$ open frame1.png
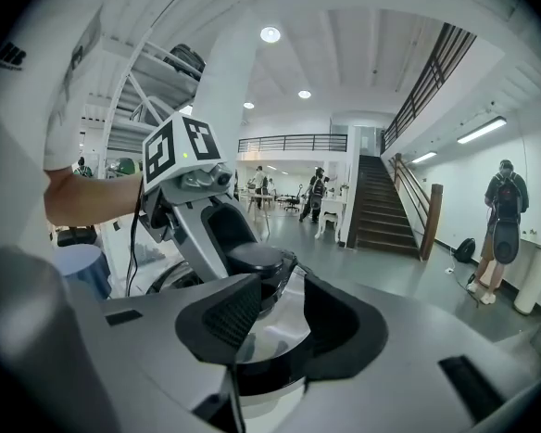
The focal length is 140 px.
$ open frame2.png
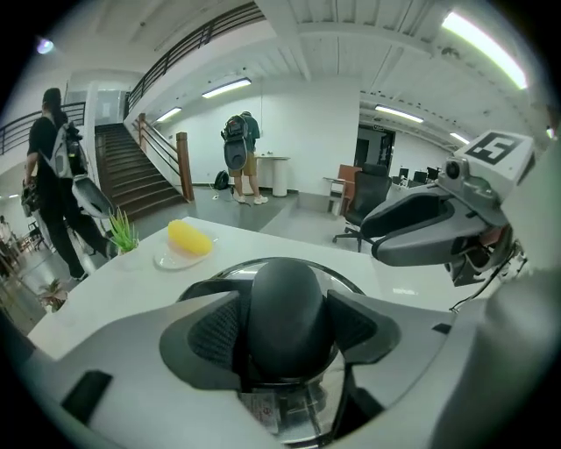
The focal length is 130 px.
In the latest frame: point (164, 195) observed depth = 1.93 m
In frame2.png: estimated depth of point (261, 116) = 2.33 m
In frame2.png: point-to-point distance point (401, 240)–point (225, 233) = 0.37 m
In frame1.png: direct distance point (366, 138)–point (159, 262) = 7.51 m
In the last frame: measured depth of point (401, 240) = 0.09 m
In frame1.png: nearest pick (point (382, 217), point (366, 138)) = Point (382, 217)
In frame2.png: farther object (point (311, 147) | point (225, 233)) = Point (311, 147)
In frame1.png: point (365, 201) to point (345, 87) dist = 5.77 m
